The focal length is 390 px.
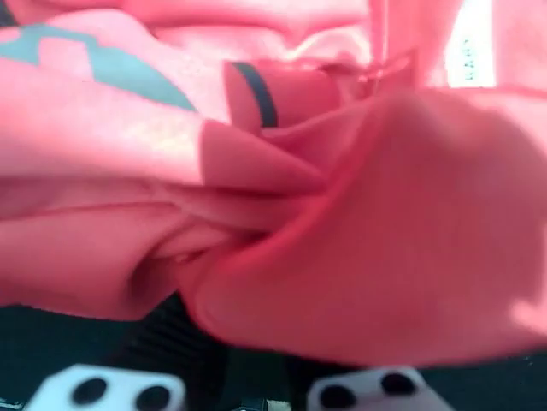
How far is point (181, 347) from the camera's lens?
3.49 inches

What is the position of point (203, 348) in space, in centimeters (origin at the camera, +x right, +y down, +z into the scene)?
(-1.5, 3.4, 8.9)

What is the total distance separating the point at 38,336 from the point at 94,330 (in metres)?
0.034

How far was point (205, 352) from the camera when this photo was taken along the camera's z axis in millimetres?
89

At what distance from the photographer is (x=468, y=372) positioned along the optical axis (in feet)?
0.631

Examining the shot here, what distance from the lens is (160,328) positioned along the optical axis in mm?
93

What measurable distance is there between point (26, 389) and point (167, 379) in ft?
0.672

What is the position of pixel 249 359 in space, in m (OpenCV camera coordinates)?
(-0.010, 0.080, 0.196)

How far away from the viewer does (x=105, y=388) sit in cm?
7.4

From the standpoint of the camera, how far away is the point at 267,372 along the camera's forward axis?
20.2 centimetres

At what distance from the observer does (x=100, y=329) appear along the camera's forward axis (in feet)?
0.597

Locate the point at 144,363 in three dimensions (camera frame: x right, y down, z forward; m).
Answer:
(-0.026, 0.034, 0.082)

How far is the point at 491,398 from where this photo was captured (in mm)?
206

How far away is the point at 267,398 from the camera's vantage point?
0.215 m
